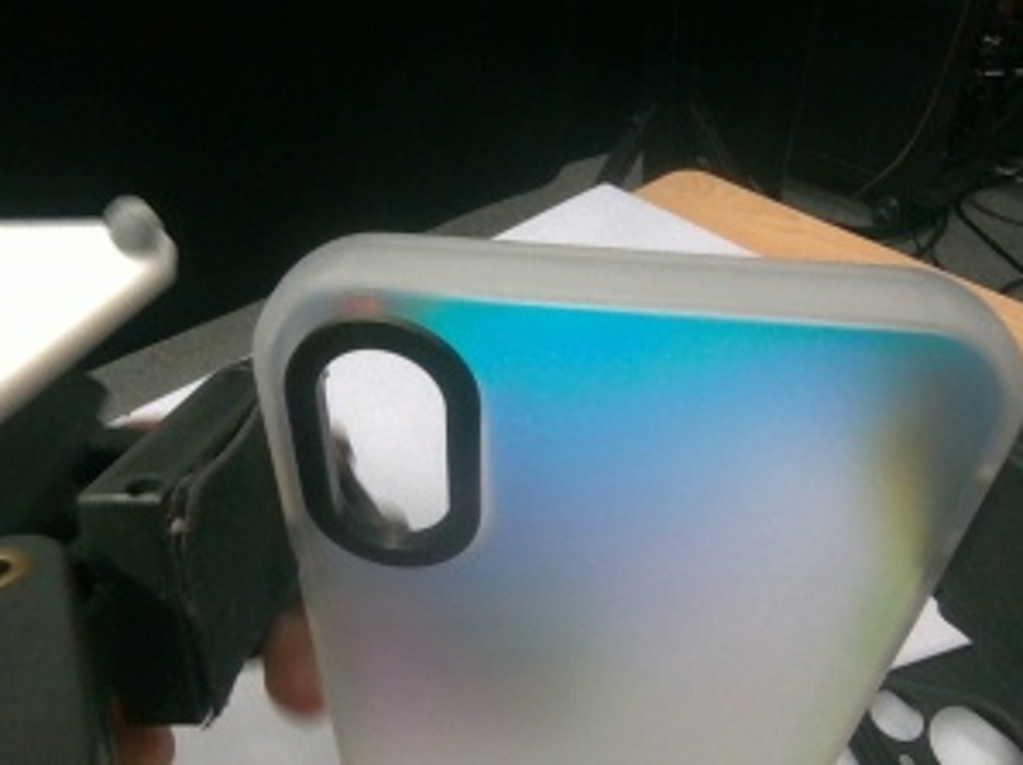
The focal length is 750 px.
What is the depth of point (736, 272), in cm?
6.3
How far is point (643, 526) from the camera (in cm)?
7.3
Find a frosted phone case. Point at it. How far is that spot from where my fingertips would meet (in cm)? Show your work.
Where the fingertips would meet: pixel (579, 395), depth ≈ 11.2 cm
Frosted phone case: pixel (732, 420), depth ≈ 6.6 cm
Ahead = object depth - fingertip depth = 6.6 - 11.2 = -4.6 cm
Right of the fingertips ≈ 1.0 cm
Down from the fingertips ≈ -0.1 cm
Distance = √(ahead² + right² + down²) = √((-4.6)² + 1.0² + (-0.1)²) = 4.7 cm
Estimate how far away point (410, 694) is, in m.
0.089
